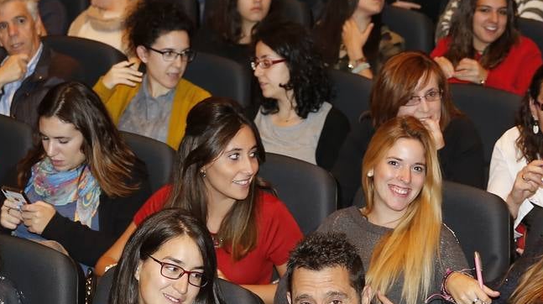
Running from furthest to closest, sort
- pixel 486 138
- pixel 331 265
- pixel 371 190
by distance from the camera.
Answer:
pixel 486 138 → pixel 371 190 → pixel 331 265

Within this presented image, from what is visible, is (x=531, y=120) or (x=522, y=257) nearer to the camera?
(x=522, y=257)

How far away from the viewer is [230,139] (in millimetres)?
3466

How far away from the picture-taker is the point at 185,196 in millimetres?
3549

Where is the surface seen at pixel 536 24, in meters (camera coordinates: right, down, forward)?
(0.95, -0.45, 5.06)

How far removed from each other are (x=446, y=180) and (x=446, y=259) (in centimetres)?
59

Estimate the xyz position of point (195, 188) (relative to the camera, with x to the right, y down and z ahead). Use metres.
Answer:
(-0.19, 0.09, 3.54)

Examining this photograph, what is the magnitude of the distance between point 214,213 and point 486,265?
69 centimetres

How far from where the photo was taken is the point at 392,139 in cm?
333

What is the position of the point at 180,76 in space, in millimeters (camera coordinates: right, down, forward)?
(-288, -240, 4559)

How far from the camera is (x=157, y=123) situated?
14.7ft

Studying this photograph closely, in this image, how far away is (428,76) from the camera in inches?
156

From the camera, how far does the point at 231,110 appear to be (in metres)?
3.55

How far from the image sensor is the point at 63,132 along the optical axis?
380cm

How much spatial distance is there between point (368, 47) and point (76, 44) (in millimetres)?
1026

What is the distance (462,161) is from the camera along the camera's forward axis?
3.97 meters

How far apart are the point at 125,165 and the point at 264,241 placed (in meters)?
0.52

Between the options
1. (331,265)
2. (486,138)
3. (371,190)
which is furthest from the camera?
(486,138)

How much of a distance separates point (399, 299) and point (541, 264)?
339 mm

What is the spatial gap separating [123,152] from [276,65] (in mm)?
702

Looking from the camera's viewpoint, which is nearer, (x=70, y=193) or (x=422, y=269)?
(x=422, y=269)

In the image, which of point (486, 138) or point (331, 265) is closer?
point (331, 265)

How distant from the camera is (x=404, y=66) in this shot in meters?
4.01
